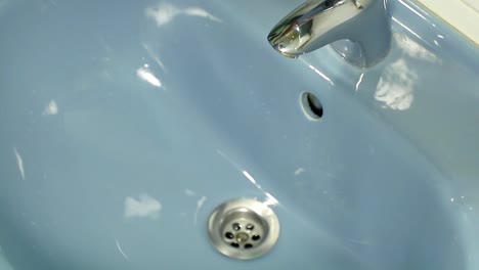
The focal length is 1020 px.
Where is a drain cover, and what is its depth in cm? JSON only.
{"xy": [244, 228], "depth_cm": 94.3}
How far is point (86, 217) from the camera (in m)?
0.893
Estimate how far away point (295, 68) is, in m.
0.859
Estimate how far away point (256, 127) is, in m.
0.933
